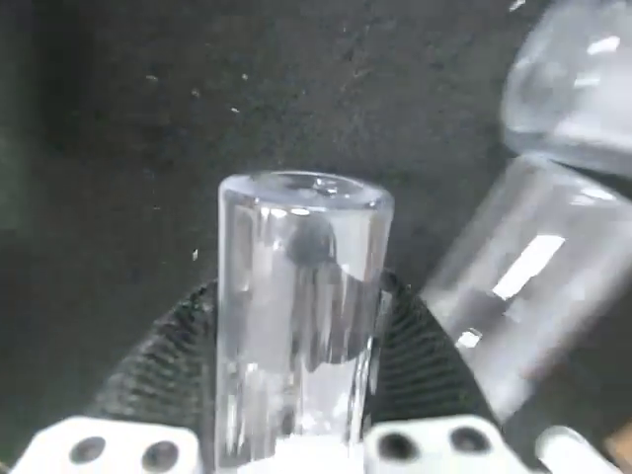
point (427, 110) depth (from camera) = 13.9cm
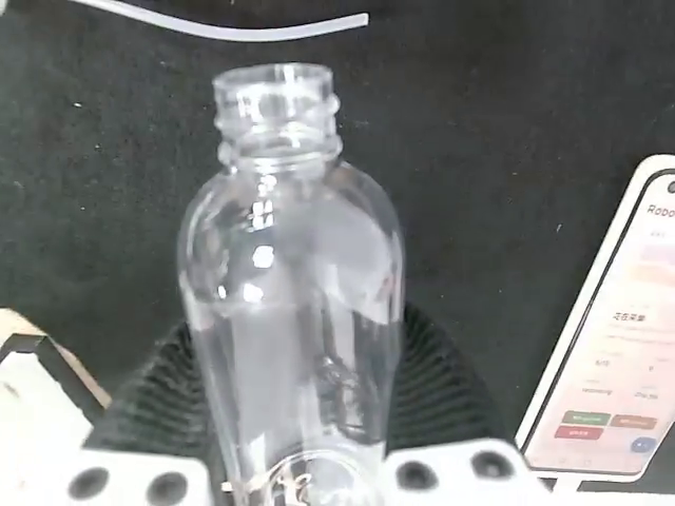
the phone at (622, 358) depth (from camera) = 21.1cm
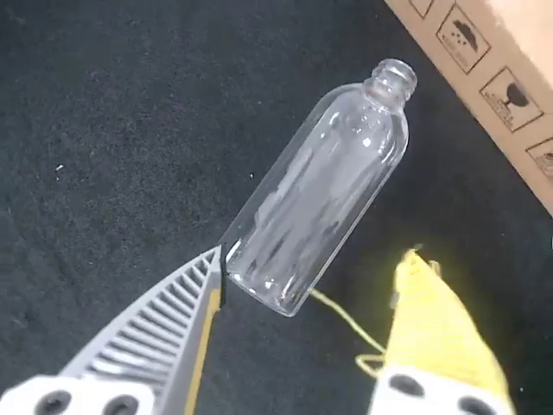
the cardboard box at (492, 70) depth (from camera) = 15.6cm
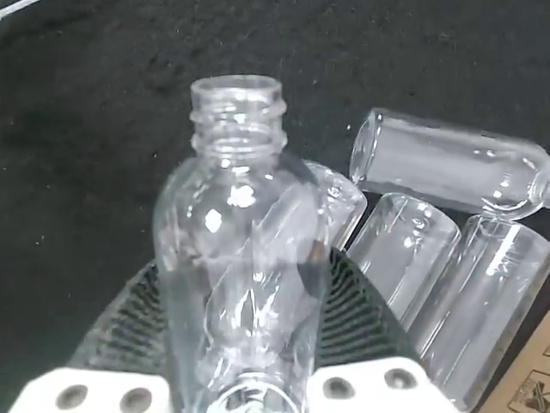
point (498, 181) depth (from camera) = 19.2cm
